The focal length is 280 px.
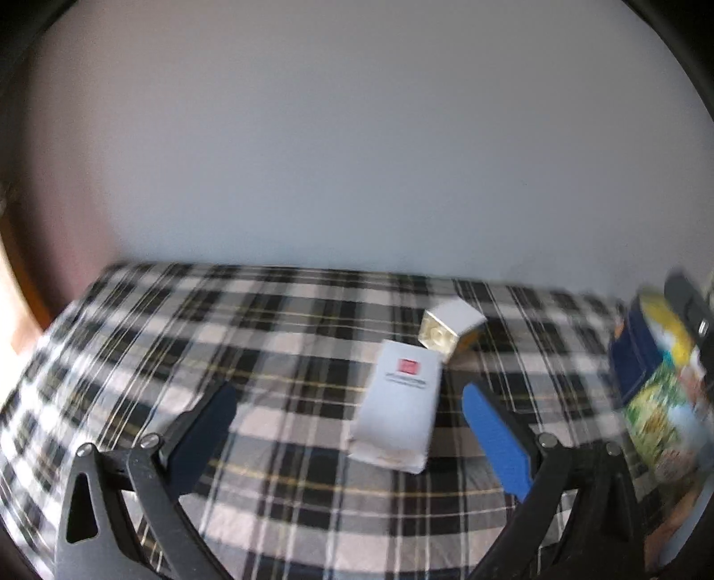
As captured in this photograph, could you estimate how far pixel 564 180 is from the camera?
0.199 metres

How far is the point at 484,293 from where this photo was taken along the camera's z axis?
10.45 inches

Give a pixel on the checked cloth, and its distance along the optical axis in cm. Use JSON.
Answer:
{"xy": [268, 339], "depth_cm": 20.7}

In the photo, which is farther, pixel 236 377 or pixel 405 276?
pixel 405 276

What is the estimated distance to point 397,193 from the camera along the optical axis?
240 mm

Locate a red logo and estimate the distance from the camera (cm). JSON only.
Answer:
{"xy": [408, 366], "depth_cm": 15.9}

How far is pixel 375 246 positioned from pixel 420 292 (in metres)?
0.065

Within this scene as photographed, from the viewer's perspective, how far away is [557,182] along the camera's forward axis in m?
0.202

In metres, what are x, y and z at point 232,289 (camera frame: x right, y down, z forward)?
(-0.118, -0.016, 0.259)

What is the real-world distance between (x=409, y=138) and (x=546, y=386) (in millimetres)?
240

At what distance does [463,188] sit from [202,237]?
289mm

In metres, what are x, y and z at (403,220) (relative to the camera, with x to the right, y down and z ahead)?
(0.053, -0.083, 0.256)

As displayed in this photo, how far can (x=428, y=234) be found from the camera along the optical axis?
10.28 inches

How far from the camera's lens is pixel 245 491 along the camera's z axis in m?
0.114

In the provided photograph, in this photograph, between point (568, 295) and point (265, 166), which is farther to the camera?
point (568, 295)

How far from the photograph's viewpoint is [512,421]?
0.071m

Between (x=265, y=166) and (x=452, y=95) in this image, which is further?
(x=265, y=166)

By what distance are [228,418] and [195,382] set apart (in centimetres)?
10.2

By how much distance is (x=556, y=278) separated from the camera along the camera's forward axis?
0.882ft
